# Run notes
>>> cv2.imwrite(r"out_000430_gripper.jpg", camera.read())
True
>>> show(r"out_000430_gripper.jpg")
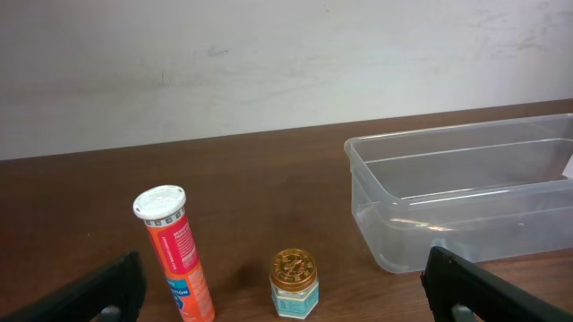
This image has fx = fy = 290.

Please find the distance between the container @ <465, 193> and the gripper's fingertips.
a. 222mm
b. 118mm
a
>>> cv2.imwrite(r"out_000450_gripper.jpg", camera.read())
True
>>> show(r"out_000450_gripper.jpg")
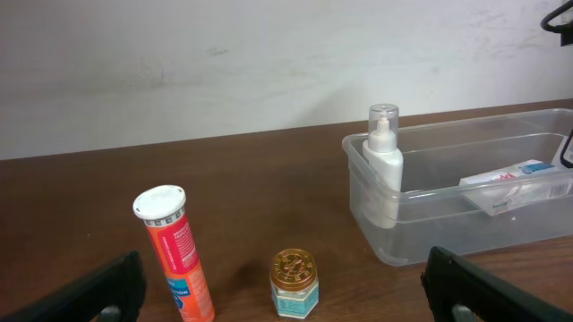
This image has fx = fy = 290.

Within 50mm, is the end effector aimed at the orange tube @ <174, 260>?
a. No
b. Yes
a
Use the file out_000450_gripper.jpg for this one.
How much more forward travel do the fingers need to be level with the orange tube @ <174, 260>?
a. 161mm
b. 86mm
b
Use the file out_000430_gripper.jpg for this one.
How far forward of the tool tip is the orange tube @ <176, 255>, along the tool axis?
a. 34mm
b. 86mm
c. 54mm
b
